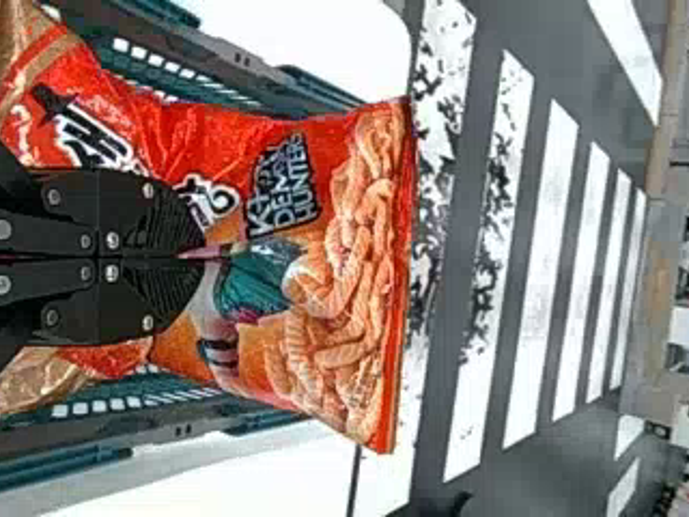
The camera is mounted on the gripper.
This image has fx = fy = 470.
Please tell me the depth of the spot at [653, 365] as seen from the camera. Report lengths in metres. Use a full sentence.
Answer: The spot at [653, 365] appears at a camera distance of 6.1 m.
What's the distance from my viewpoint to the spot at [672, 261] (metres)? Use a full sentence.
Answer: Seen from the camera, the spot at [672, 261] lies at a depth of 6.4 m.
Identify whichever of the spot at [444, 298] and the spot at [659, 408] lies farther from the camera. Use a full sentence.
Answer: For the spot at [444, 298] versus the spot at [659, 408], the deeper object is the spot at [659, 408].
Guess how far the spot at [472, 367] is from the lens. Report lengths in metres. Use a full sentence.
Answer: From the viewpoint of this photo, the spot at [472, 367] is 2.5 m away.
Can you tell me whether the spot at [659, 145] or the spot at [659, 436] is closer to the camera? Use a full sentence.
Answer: Looking at the spot at [659, 145] and the spot at [659, 436], what sits nearer the lens is the spot at [659, 145].
